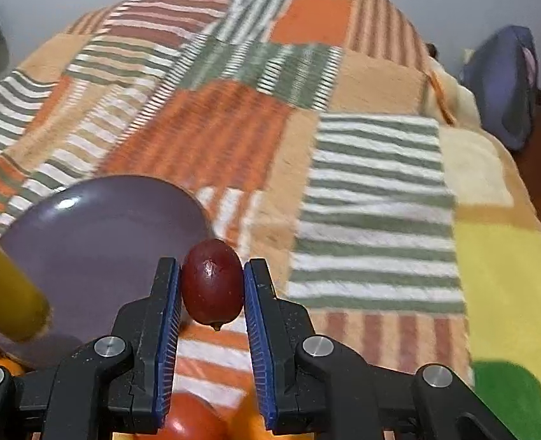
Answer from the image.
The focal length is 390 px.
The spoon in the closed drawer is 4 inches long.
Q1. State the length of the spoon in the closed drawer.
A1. The spoon in the closed drawer is 4 inches long.

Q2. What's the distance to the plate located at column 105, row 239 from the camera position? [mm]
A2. roughly 297 millimetres

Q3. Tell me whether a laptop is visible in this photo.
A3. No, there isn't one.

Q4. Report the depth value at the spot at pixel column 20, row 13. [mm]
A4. roughly 1221 millimetres

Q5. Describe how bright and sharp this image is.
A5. The scene is evenly lit and fairly clear, with slight softness in the details.

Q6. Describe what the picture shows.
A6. A black two-fingered gripper holds a small dark red, rounded object above a striped, patchwork-patterned cloth, with a dark round plate and other colorful items nearby.

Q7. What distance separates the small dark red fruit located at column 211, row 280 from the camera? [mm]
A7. roughly 112 millimetres

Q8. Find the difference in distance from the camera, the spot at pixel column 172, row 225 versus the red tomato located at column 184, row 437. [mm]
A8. roughly 136 millimetres

